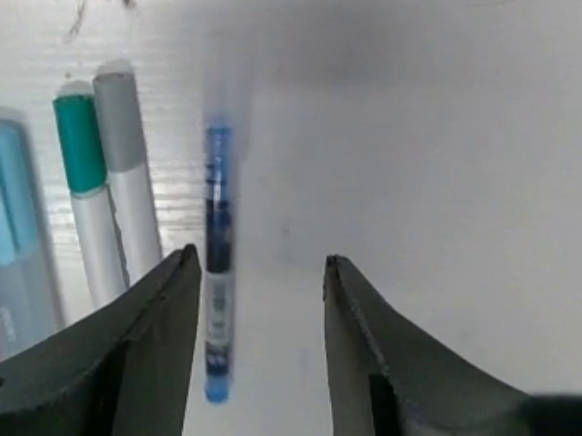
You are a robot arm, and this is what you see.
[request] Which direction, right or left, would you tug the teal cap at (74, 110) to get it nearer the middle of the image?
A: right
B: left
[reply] A
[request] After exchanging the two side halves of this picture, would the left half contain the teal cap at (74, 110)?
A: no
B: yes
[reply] A
